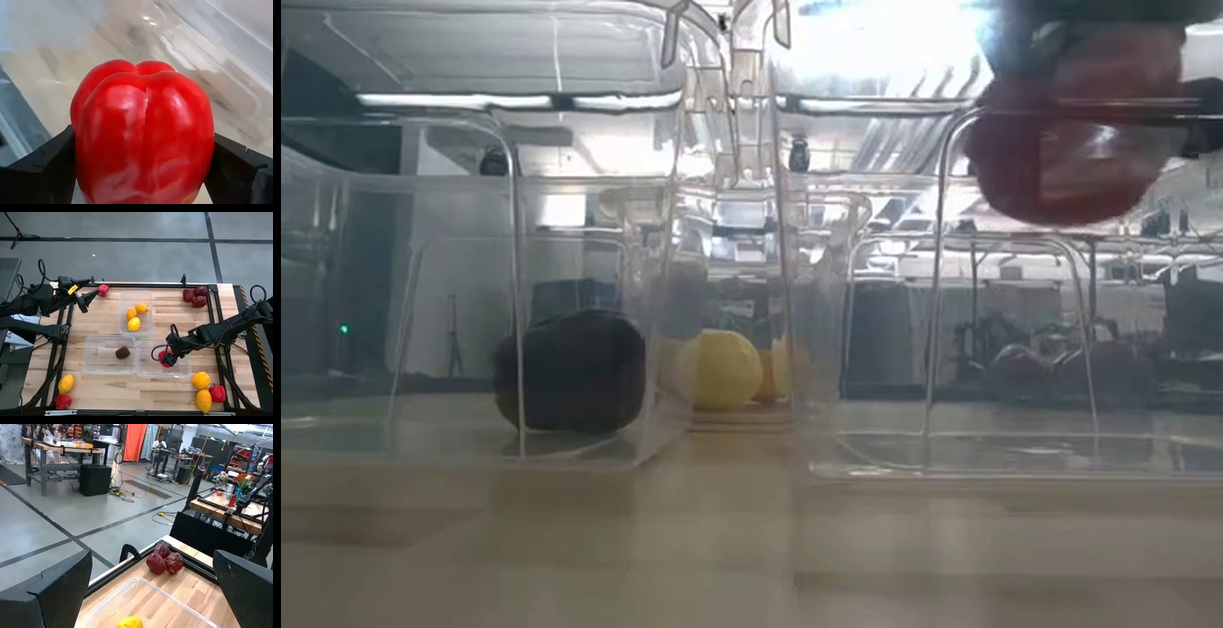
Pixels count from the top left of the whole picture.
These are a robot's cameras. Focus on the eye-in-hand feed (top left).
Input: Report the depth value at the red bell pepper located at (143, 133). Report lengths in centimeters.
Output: The red bell pepper located at (143, 133) sits about 7.3 cm away.
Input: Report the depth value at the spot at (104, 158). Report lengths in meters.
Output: That's 0.074 m.
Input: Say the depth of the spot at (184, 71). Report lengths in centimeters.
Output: The spot at (184, 71) sits about 22.8 cm away.
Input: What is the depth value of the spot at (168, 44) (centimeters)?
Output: 23.2 cm, roughly.
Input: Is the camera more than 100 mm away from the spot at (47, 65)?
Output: Yes.
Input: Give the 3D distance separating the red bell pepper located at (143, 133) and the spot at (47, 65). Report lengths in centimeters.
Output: I'd say 31.8 cm.
